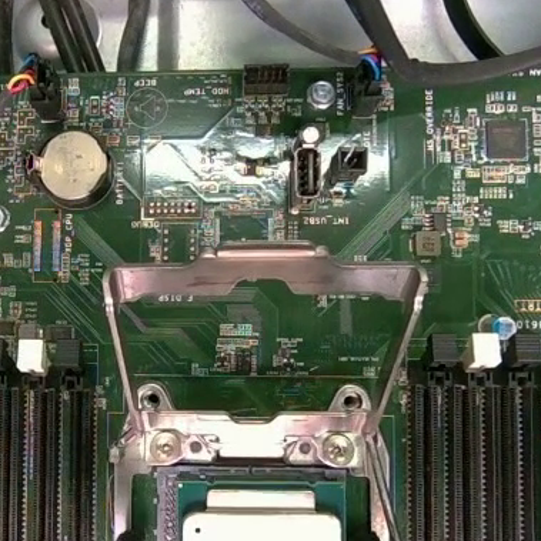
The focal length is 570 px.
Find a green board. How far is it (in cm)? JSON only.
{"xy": [510, 246], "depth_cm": 15.7}
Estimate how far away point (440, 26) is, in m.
0.17
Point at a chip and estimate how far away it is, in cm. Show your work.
Pixel: (506, 134)
Endpoints: (486, 139), (527, 139)
Apparent size = 527 - 486 = 41 px
Actual size ≈ 1.2 cm
Depth = focal length * actual size / apparent size = 570 * 1.2 / 41 = 16.7 cm
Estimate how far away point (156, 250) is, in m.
0.16
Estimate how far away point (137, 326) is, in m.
0.16
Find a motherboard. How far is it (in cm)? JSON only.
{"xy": [484, 210], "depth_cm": 15.8}
